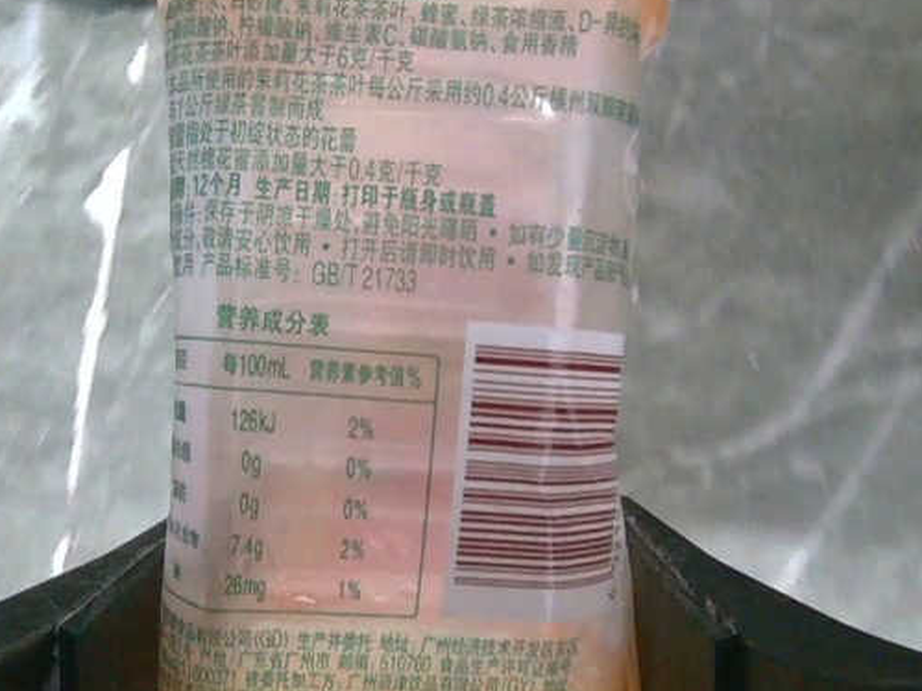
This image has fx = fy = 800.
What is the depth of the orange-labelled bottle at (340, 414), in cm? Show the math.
True size ≈ 5.0 cm
Edges: (174, 414), (615, 416)
Apparent size = √((615 - 174)² + (416 - 414)²) = 441 px
Distance from the camera = focal length × true size / apparent size = 800 × 5.0 / 441 = 9.1 cm
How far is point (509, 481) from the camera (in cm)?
8.9
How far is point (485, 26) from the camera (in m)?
0.09
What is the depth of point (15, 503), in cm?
23.8
